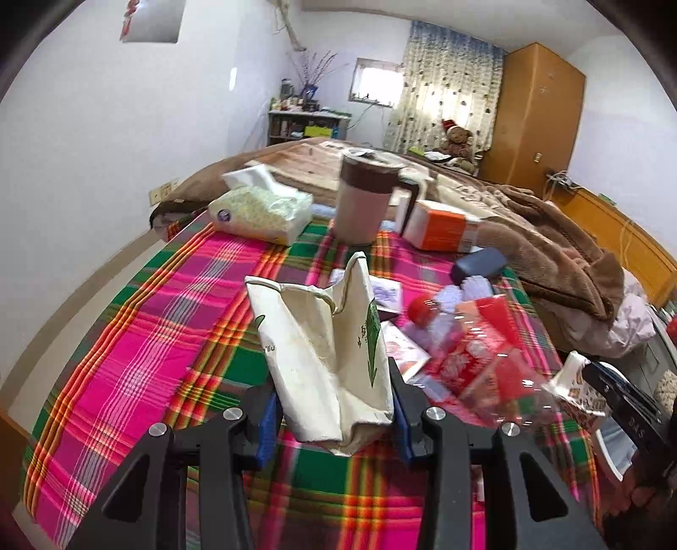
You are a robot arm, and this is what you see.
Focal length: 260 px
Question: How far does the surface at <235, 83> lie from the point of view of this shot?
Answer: 1.30 m

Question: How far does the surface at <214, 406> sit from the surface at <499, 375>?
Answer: 0.21 m

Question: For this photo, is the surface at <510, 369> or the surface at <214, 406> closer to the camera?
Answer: the surface at <510, 369>

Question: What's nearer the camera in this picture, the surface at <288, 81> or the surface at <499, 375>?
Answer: the surface at <499, 375>

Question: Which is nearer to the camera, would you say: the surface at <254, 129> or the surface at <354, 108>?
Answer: the surface at <254, 129>

